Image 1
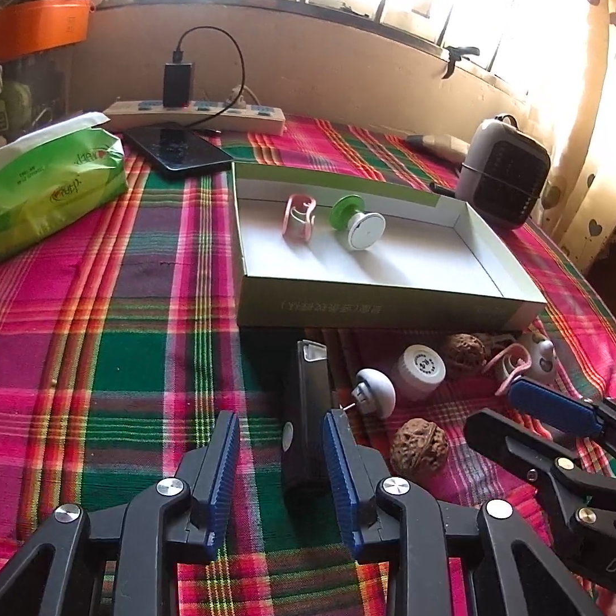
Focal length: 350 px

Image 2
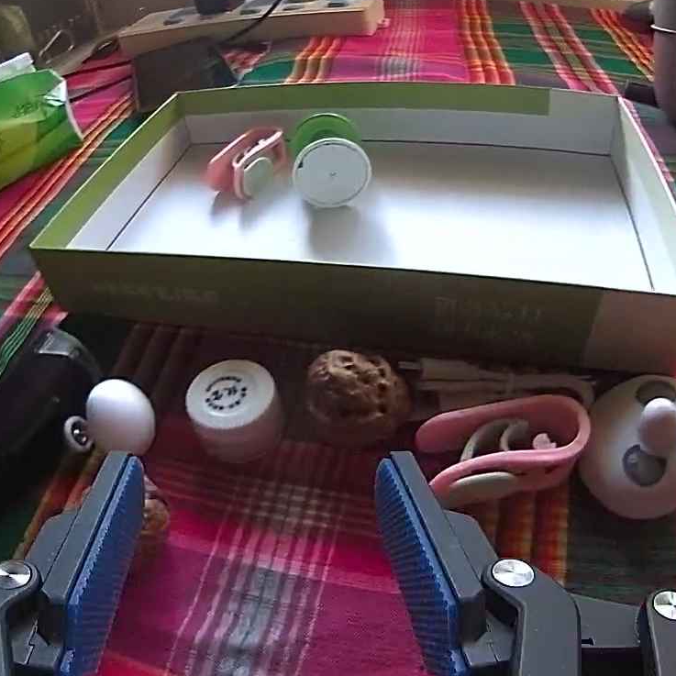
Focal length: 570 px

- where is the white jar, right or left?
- Left
